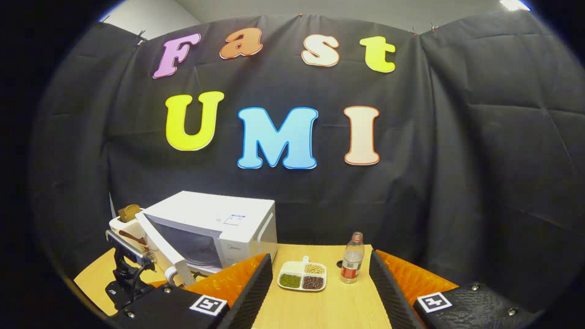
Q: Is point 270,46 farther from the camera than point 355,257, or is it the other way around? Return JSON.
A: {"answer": "point 270,46"}
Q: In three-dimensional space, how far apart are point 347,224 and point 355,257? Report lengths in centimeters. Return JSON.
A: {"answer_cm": 37.4}
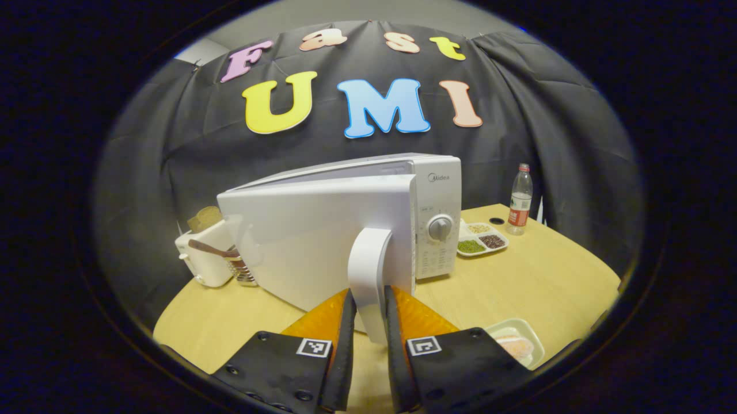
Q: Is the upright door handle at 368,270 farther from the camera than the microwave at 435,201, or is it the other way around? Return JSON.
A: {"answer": "microwave"}
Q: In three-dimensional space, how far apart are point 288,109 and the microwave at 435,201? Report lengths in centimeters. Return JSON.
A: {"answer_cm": 70.5}
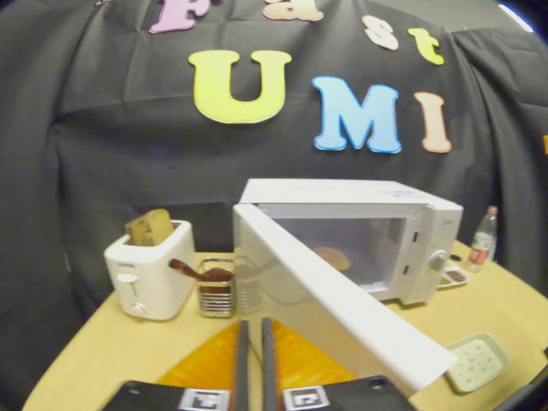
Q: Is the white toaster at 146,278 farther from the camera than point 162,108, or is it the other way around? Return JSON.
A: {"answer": "point 162,108"}
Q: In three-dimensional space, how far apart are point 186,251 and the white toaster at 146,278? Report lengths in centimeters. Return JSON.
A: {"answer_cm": 14.6}
